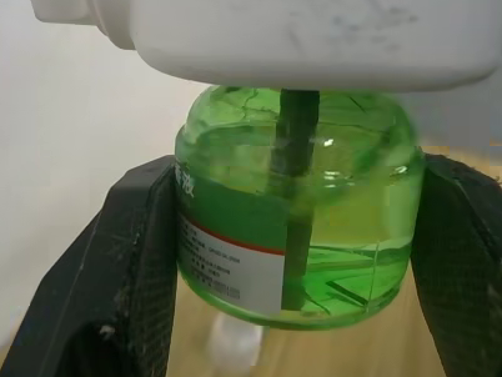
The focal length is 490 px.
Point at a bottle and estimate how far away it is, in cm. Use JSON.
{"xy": [301, 181], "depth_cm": 6.9}
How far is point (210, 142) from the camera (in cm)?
7.6
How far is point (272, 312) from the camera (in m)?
0.07
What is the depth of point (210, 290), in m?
0.08
